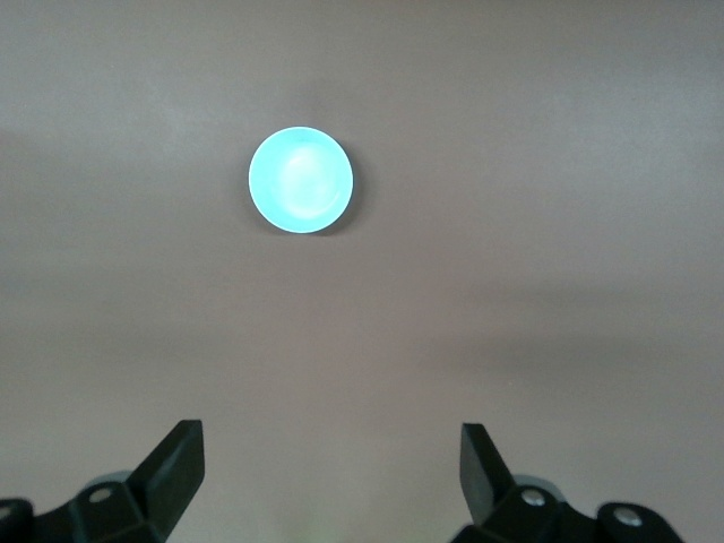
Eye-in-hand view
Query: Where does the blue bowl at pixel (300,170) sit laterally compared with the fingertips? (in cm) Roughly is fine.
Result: 6 cm to the left
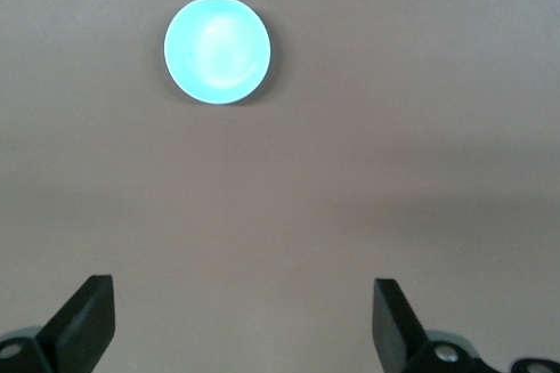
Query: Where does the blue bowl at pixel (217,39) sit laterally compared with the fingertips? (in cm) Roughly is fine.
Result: 6 cm to the left
